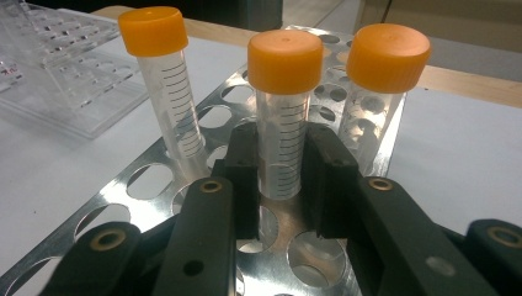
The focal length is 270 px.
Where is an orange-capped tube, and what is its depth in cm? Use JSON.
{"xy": [285, 51], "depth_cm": 6.3}
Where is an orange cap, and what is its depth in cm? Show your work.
Position in the image: (150, 25)
Endpoints: (123, 38), (183, 24)
Span in the image = sqrt((183 - 123)^2 + (38 - 24)^2) = 62 px
Actual span ≈ 2.0 cm
Depth = focal length * actual span / span in the image = 270 * 2.0 / 62 = 8.7 cm
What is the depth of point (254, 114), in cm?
13.5
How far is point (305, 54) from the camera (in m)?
0.063
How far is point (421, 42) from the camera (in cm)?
7.4
